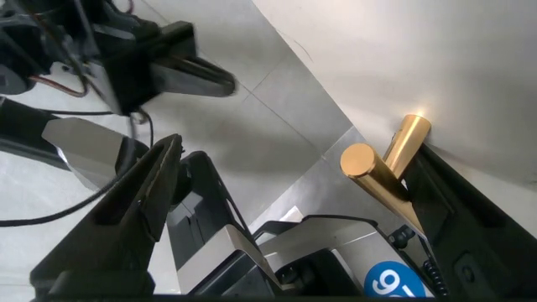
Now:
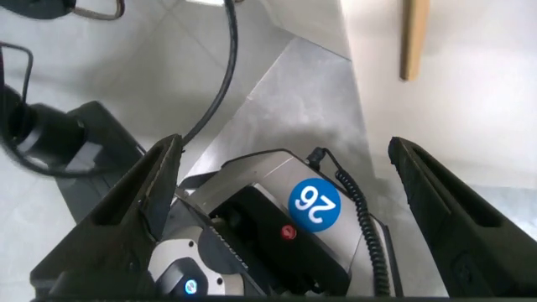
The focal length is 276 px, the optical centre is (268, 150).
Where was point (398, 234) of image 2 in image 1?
out of view
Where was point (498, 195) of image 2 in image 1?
out of view
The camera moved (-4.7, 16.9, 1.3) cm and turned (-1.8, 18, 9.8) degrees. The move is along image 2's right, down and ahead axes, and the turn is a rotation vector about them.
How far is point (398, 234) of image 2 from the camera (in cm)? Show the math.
Same point in image 1: out of view, so can't triangulate
Estimated depth: about 63.5 cm
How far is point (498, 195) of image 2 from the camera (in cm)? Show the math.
Same point in image 1: out of view, so can't triangulate
Estimated depth: about 57.0 cm
